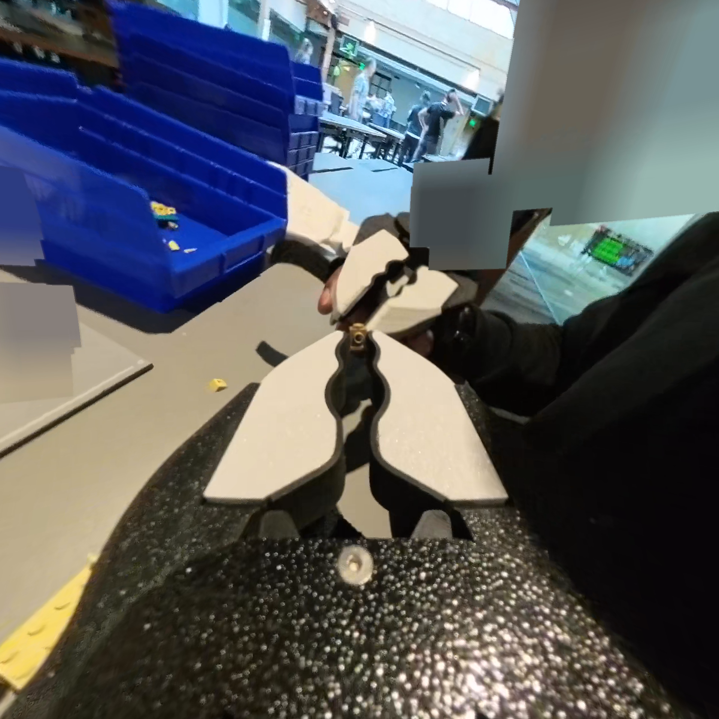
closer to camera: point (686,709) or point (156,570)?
point (156,570)
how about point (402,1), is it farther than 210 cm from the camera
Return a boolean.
true
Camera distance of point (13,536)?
13.3 cm
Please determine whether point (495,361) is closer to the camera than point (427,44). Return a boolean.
true
